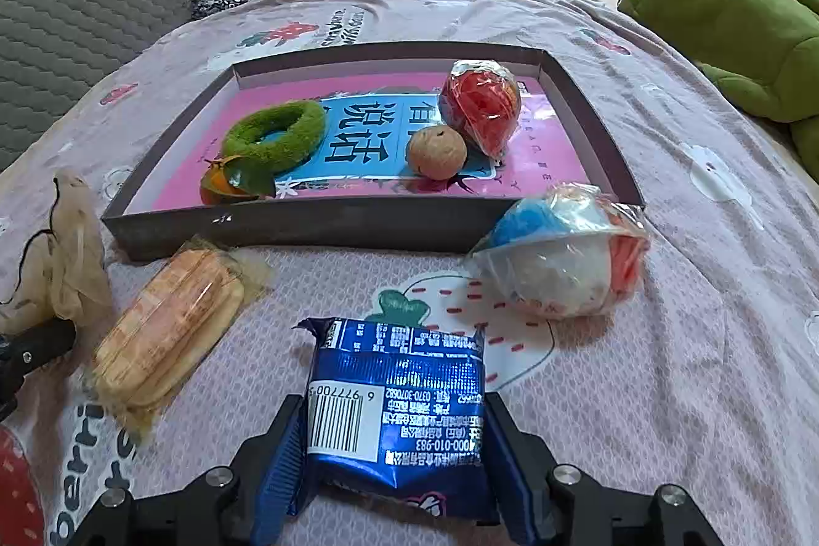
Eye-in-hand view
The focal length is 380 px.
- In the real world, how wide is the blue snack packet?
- Around 4.9 cm
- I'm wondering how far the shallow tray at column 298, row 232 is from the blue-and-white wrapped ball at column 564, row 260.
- Around 11.8 cm
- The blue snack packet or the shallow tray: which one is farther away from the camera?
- The shallow tray
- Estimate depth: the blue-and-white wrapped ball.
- Around 11.3 cm
